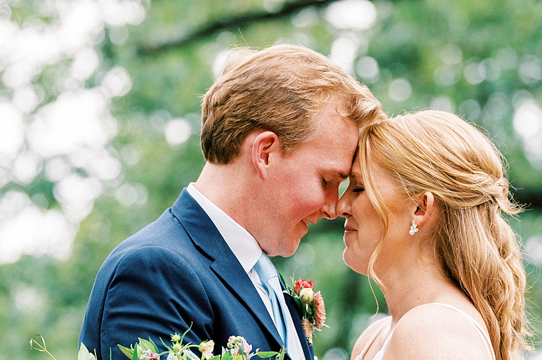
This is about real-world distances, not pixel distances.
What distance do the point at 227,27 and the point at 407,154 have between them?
31.9 ft

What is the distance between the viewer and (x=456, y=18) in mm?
12692

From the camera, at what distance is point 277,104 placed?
316 cm

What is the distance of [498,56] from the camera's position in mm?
13112

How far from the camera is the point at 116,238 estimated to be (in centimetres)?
1303

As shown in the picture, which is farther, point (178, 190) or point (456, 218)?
point (178, 190)

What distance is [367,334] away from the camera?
3719 millimetres

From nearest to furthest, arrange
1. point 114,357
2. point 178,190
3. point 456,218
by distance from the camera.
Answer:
1. point 114,357
2. point 456,218
3. point 178,190

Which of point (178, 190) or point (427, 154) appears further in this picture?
point (178, 190)

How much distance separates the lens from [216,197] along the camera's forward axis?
3.19 metres

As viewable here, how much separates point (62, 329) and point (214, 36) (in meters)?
4.98

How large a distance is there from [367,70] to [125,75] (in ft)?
10.7

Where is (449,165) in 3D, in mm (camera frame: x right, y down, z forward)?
(559, -46, 3156)

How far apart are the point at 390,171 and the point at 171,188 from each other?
942cm

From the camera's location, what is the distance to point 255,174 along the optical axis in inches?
126

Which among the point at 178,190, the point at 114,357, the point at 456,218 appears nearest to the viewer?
the point at 114,357

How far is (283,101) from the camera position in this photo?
124 inches

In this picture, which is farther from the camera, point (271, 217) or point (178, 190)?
point (178, 190)

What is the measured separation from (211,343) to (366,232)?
984 millimetres

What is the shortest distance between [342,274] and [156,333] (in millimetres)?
11550

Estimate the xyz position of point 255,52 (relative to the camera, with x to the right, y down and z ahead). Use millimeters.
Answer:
(-49, -410, 3305)

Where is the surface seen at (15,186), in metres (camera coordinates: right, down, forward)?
(-3.13, 0.08, 12.89)

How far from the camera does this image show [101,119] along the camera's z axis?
41.6 feet
